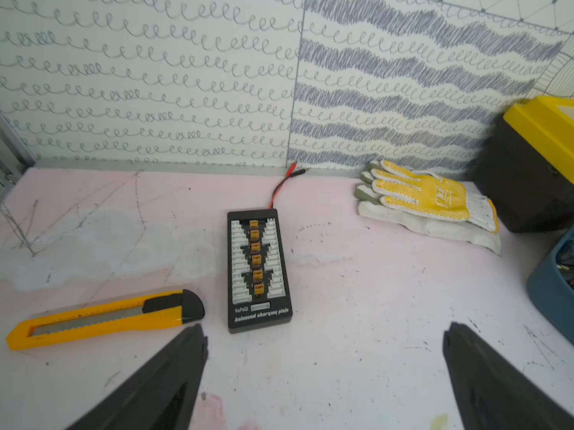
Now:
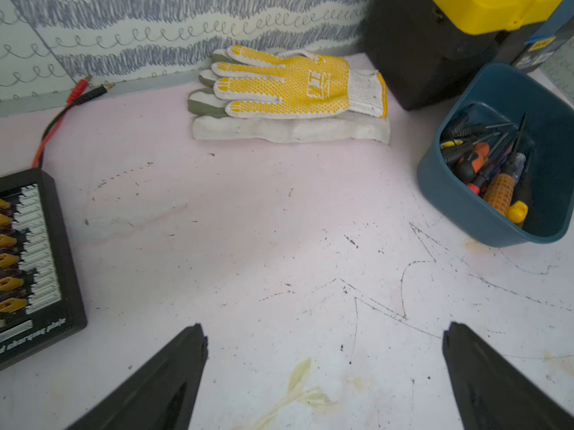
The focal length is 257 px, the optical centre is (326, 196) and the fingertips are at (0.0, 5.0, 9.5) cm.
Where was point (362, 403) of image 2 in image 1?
out of view
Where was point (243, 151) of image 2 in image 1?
[389, 230]
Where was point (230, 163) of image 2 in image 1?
[380, 237]
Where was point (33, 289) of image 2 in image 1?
[270, 283]
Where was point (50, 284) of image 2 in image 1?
[280, 283]
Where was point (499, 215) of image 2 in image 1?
out of view
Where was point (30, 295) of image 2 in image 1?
[269, 286]
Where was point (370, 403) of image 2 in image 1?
out of view
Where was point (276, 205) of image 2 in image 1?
[413, 277]
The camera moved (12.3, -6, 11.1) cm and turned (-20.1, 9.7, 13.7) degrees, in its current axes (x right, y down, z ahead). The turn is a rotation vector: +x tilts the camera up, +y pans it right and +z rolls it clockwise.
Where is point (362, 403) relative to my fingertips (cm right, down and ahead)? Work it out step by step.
Same point in image 1: out of view, so can't triangulate
Depth by eye ≈ 22.2 cm
Right of the camera ≈ 3.1 cm
Down from the camera ≈ 16.8 cm
From the fingertips = (right, down, depth) − fingertips = (3.1, 16.8, 22.2) − (0.0, 5.0, 9.5) = (3.1, 11.8, 12.7) cm
Between the fingers? no
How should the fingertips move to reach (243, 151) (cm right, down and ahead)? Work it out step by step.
Same point in image 1: (389, 230)
Lens distortion: small
Without the rotation = (389, 230) rotated by (20.1, -9.7, -13.7) degrees = (341, 129)
Disparity in x = 341 − 243 = 98 px
Pixels from centre = 341 − 326 = 15 px
Depth = (focal length × move right − pixels from centre × move ahead) / disparity = (257 × 12.3 − 15 × 11.1) / 98 = (3161.1 − 166.5) / 98 = 2994.6 / 98 = 30.6 cm
Right of the camera ≈ -9.9 cm
Down from the camera ≈ -5.1 cm
From the fingertips = (right, down, depth) − fingertips = (-9.9, -5.1, 30.6) − (0.0, 5.0, 9.5) = (-9.9, -10.1, 21.1) cm
Between the fingers? no
